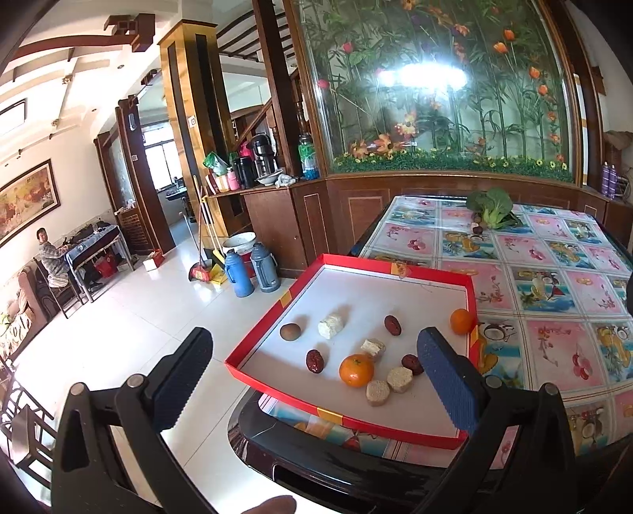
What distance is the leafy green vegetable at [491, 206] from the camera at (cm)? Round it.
47 centimetres.
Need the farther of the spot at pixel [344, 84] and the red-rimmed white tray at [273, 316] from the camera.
The spot at pixel [344, 84].
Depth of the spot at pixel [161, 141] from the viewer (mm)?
3978 millimetres.
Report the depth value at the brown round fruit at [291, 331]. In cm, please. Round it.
29 centimetres.
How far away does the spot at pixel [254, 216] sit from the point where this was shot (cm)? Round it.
173 centimetres.
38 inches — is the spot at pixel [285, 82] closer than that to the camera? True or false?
False.
